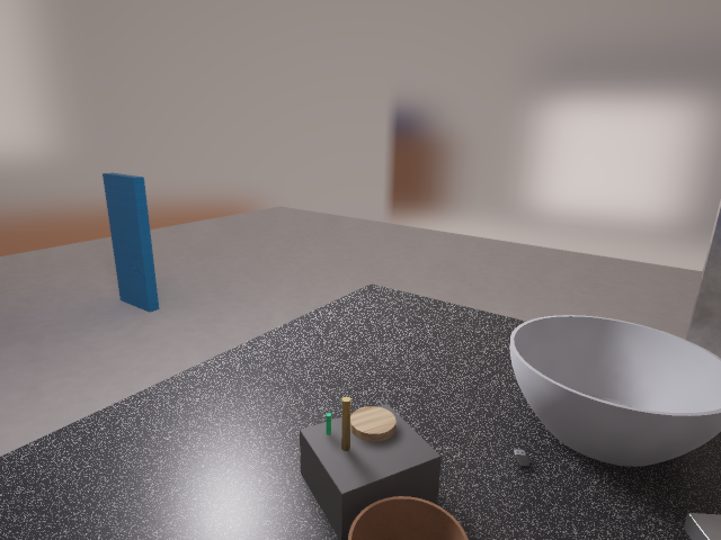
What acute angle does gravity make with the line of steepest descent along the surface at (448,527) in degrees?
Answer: 9°.
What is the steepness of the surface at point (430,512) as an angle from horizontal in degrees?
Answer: 82°.
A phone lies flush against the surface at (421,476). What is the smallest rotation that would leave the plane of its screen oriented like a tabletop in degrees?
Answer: 90°.
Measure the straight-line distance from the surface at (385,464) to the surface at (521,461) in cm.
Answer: 18.2cm.
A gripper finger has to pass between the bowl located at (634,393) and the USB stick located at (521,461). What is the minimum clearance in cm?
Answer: 4.3cm.
